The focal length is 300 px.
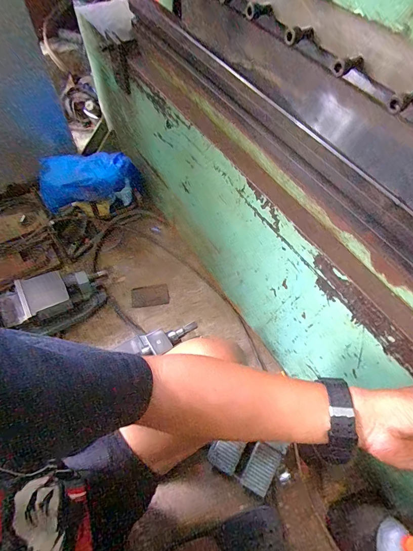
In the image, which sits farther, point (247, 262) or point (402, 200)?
point (247, 262)

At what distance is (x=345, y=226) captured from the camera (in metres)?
0.49

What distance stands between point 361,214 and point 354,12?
0.25 metres

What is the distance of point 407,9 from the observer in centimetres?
28.5

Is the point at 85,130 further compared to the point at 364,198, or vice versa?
the point at 85,130

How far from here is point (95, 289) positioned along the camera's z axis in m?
0.92

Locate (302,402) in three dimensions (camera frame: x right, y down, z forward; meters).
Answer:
(0.100, 0.132, 0.316)

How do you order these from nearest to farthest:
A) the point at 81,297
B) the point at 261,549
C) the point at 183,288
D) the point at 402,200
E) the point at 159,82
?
the point at 402,200
the point at 261,549
the point at 159,82
the point at 81,297
the point at 183,288

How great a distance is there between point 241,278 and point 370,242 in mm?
391

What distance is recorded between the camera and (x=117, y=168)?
3.118 feet

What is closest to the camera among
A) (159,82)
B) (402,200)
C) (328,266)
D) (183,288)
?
(402,200)

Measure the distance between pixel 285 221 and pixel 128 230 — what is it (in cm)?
70.9

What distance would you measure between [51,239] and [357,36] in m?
0.99

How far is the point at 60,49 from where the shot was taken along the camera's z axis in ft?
4.22

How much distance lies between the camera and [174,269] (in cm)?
104.4

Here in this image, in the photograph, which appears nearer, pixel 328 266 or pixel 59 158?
pixel 328 266

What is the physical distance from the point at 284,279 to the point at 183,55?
55.0 centimetres

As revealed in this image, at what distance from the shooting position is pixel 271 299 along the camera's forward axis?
2.430 ft

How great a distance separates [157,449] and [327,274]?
1.227 ft

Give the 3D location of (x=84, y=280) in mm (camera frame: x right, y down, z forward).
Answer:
(-354, 14, 882)

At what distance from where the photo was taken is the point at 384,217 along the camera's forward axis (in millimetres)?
439

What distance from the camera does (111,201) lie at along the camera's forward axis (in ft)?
3.64

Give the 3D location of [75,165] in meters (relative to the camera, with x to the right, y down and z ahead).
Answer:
(-0.397, -0.334, 0.921)
